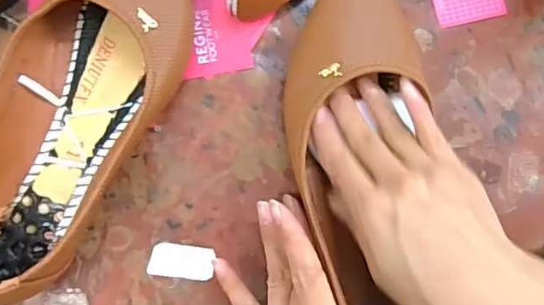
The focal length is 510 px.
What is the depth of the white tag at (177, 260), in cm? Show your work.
Endpoints: (149, 258), (214, 266)
Real size ≈ 4.2 cm
Size in pixels = sqrt((214 - 149)^2 + (266 - 258)^2) = 65 px
Distance from the camera = focal length * real size / size in pixels = 510 * 4.2 / 65 = 33.0 cm
